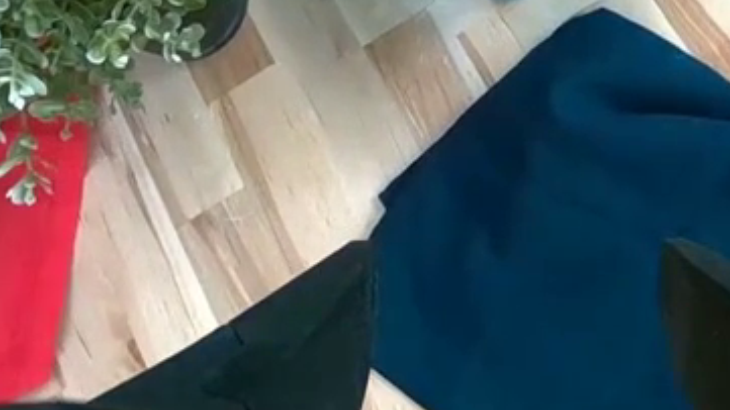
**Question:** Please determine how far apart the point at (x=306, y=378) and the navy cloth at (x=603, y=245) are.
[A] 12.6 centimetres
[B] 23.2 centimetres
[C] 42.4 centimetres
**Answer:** B

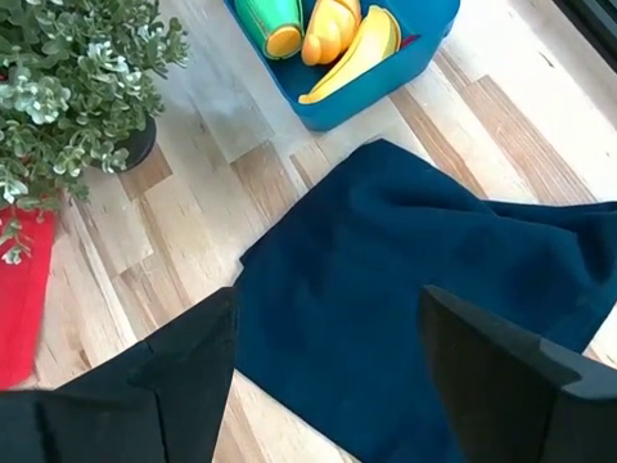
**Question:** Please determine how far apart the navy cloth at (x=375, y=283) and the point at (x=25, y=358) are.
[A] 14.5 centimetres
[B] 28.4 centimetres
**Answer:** B

